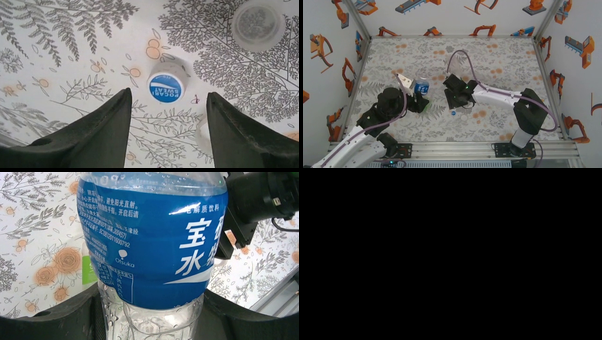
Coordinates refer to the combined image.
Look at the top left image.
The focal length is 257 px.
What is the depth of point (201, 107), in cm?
21.0
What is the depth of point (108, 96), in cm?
22.3
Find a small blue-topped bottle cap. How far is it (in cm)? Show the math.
Position in the image: (167, 86)
Opposite edges: (167, 62), (167, 102)
Size in pixels = 102 − 62 = 40 px
Real size ≈ 3.0 cm
Depth = focal length × real size / size in pixels = 257 × 3.0 / 40 = 19.3 cm
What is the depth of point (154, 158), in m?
0.247
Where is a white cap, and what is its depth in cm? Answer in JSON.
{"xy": [257, 26], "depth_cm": 17.2}
